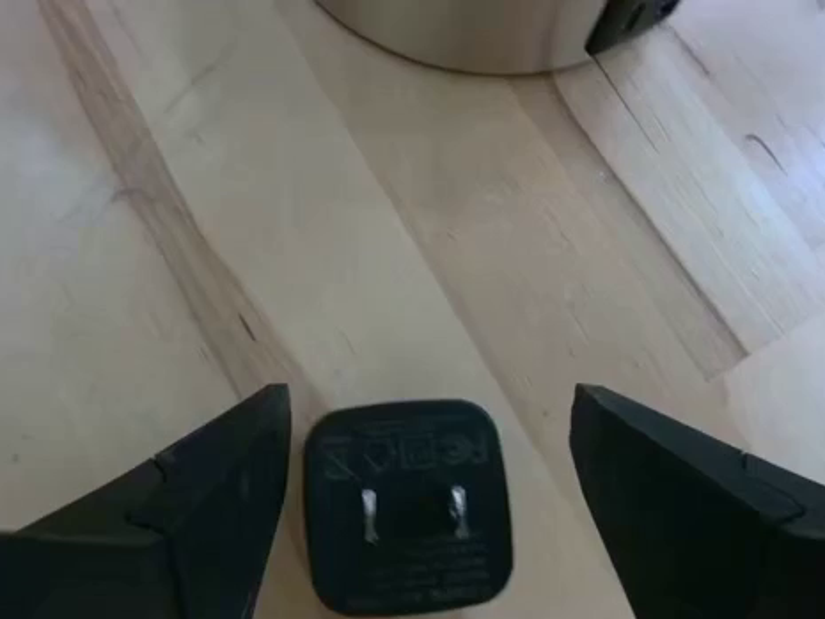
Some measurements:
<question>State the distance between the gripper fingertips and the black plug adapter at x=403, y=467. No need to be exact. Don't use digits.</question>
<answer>two centimetres</answer>
